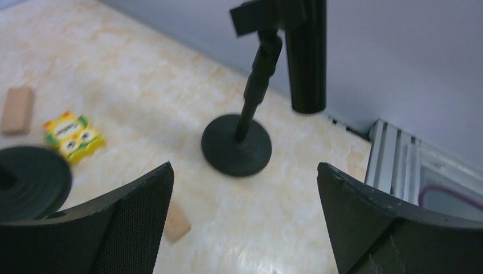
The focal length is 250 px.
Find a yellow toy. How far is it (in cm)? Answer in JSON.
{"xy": [74, 135], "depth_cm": 32.0}
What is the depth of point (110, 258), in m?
0.080
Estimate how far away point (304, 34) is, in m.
0.198
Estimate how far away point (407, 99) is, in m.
0.441
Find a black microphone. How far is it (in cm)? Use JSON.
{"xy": [307, 57], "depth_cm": 20.8}
